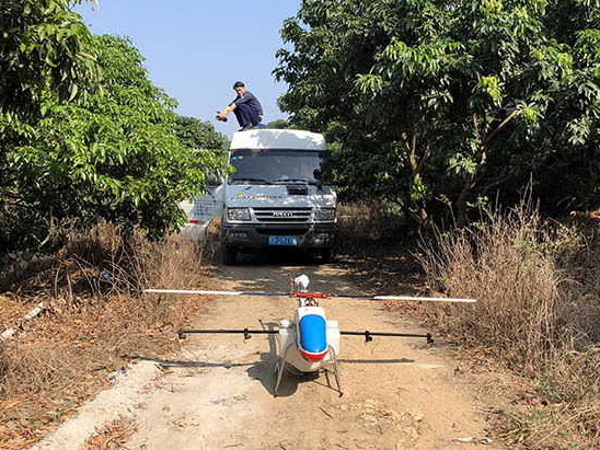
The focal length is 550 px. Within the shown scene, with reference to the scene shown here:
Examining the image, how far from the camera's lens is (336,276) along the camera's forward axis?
10.1 meters

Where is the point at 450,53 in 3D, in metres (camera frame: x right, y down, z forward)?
(2.02, -2.31, 7.37)

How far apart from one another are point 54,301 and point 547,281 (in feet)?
20.4

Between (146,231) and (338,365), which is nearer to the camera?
(338,365)

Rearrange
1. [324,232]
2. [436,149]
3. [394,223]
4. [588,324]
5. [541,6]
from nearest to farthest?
[588,324], [541,6], [436,149], [324,232], [394,223]

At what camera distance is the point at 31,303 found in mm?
7810

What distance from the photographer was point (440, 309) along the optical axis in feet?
22.8

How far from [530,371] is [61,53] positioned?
4.61 m

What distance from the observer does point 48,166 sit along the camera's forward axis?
588cm

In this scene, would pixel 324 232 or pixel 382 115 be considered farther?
pixel 324 232

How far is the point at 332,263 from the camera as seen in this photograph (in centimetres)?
1153

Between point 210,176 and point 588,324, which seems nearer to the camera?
point 588,324

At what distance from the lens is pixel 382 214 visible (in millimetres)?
13797

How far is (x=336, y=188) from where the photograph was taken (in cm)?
1101

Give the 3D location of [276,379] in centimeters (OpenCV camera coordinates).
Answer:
(-23, 148, 522)

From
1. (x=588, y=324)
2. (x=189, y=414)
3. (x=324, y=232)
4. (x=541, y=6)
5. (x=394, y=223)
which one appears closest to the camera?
(x=189, y=414)

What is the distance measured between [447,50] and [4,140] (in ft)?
18.8

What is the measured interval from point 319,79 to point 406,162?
7.16 feet

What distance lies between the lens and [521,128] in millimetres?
6953

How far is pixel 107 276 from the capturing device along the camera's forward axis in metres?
7.66

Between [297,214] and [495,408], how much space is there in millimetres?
6346

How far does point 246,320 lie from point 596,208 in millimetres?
6666

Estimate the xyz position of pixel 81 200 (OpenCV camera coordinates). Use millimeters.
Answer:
(-3145, -346, 7778)
